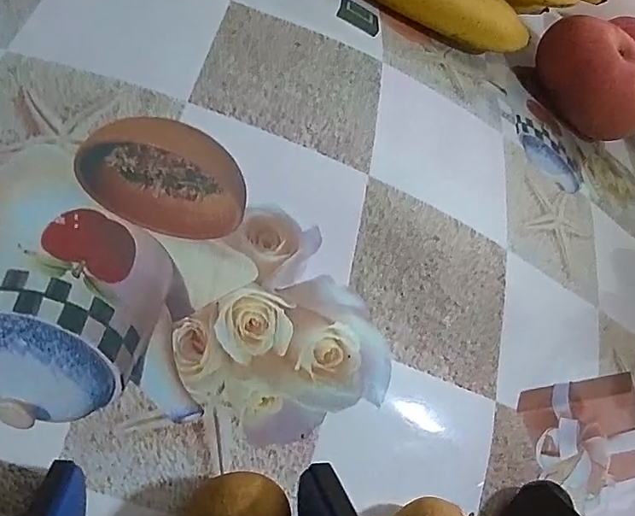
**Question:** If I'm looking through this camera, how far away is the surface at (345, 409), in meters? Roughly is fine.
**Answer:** ~0.15 m

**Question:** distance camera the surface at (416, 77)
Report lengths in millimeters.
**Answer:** ~221 mm

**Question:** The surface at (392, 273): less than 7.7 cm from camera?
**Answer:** Nope

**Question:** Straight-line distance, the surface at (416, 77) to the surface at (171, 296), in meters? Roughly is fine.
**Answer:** ~0.15 m

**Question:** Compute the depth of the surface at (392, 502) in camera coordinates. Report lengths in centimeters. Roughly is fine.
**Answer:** ~14 cm

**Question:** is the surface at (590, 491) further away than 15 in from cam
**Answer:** Nope

